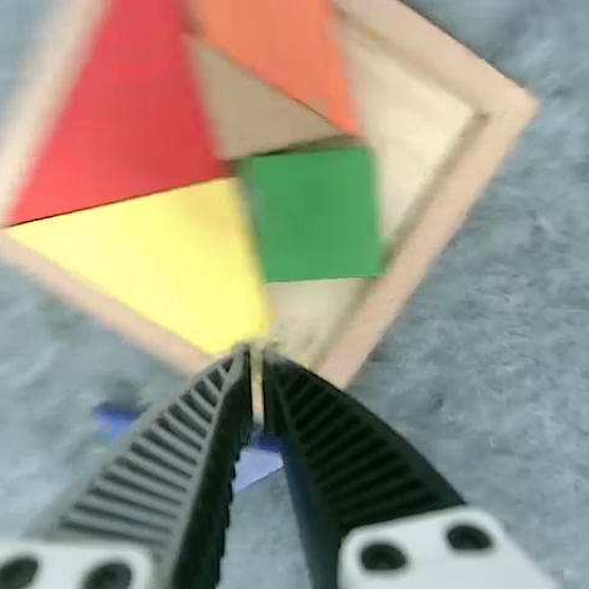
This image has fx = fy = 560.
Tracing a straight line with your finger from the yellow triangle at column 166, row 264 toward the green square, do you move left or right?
right
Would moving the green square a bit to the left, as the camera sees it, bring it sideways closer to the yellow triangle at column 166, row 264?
yes
